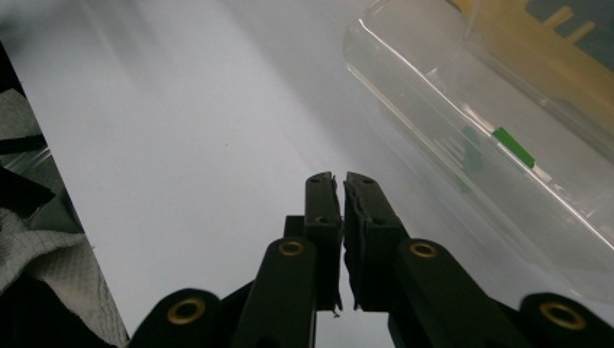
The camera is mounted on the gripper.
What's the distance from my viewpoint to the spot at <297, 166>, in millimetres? 215 millimetres
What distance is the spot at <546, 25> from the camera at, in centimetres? 17.6 centimetres
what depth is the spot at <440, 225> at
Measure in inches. 7.1 inches
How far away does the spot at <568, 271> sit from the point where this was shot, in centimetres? 16.1 centimetres
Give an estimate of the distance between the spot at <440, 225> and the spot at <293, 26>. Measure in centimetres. 18.3 centimetres
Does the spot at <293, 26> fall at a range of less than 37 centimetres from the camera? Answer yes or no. yes
